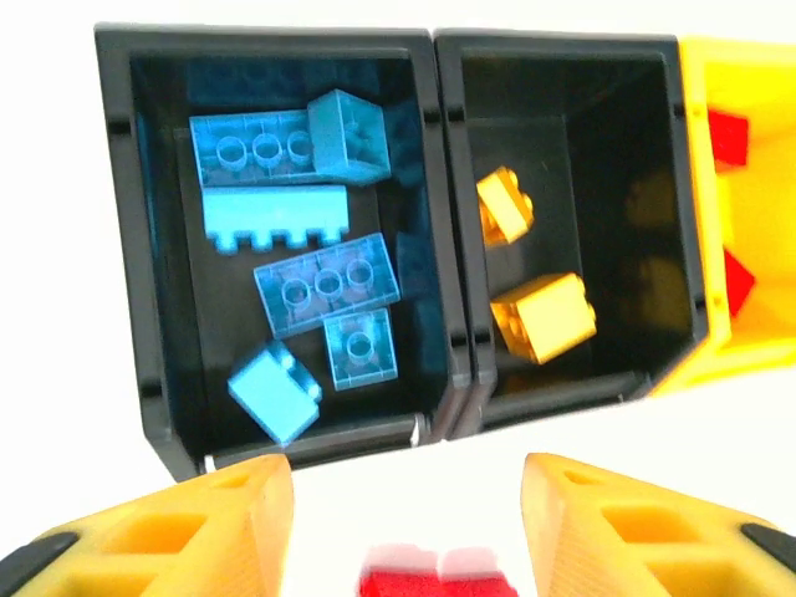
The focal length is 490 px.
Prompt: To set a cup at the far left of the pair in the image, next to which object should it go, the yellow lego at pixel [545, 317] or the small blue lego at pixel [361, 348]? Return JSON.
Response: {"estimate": "the small blue lego"}

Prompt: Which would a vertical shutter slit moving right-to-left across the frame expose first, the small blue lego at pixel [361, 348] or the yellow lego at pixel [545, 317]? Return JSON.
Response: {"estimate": "the yellow lego"}

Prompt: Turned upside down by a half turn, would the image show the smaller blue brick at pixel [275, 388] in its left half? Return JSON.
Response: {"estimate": "no"}

